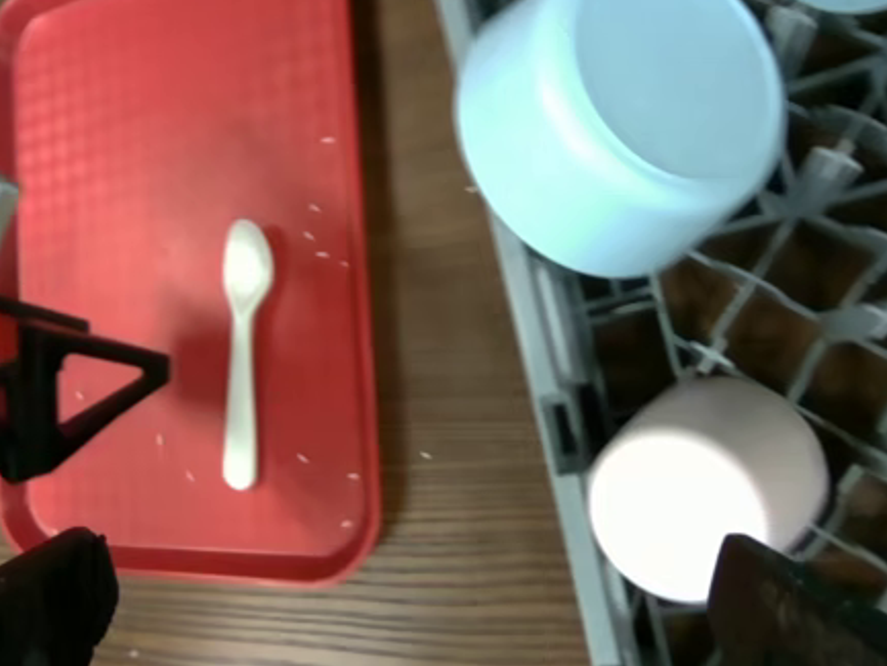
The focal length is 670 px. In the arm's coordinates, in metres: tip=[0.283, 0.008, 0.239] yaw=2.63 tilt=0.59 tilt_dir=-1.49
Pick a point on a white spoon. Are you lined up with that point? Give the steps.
White spoon: at (250, 267)
Going straight down, the gripper lands at: (556, 439)
Gap right in the image: about -0.189 m
Gap up in the image: about 0.081 m
Image right, in the arm's axes = (cos(yaw), sin(yaw)) = (cos(2.63), sin(2.63)) = (-0.872, 0.490)
Image up, in the arm's axes = (-sin(yaw), cos(yaw)) = (-0.490, -0.872)
Move = gap right * image right + gap up * image up = -0.189 * (-0.872, 0.490) + 0.081 * (-0.490, -0.872) = (0.125, -0.163) m
Goal = tip + move = (0.283, 0.008) + (0.125, -0.163) = (0.408, -0.155) m
Length of the move = sqrt(0.125^2 + (-0.163)^2) = 0.205 m
Lined up (within 0.02 m)? 0.205 >= 0.02, so no
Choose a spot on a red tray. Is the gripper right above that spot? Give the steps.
Red tray: at (173, 113)
Going straight down, the gripper lands at: (556, 439)
Gap right in the image: about -0.258 m
Gap up in the image: about 0.186 m
Image right, in the arm's axes = (cos(yaw), sin(yaw)) = (cos(2.63), sin(2.63)) = (-0.872, 0.490)
Image up, in the arm's axes = (-sin(yaw), cos(yaw)) = (-0.490, -0.872)
Move = gap right * image right + gap up * image up = -0.258 * (-0.872, 0.490) + 0.186 * (-0.490, -0.872) = (0.134, -0.289) m
Goal = tip + move = (0.283, 0.008) + (0.134, -0.289) = (0.417, -0.281) m
Length of the move = sqrt(0.134^2 + (-0.289)^2) = 0.319 m
Lined up (within 0.02 m)? 0.319 >= 0.02, so no
